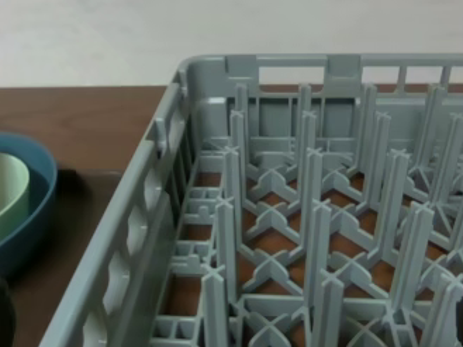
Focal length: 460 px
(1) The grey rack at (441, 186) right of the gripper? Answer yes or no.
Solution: yes
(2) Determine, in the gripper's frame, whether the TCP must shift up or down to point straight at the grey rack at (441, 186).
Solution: Shift down.
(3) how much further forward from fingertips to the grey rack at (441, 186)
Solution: Something like 24.4 cm.
